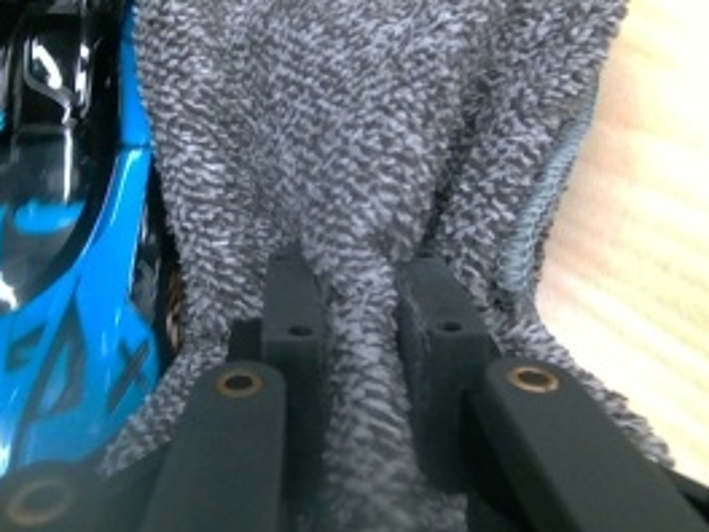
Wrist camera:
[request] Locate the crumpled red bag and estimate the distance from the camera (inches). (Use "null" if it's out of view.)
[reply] null
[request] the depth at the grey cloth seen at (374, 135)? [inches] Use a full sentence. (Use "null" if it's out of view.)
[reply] The photo places the grey cloth seen at (374, 135) at a depth of 3.4 inches.
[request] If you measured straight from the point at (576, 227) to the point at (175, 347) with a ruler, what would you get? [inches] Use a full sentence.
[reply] From the point at (576, 227) to the point at (175, 347) it is 3.4 inches.
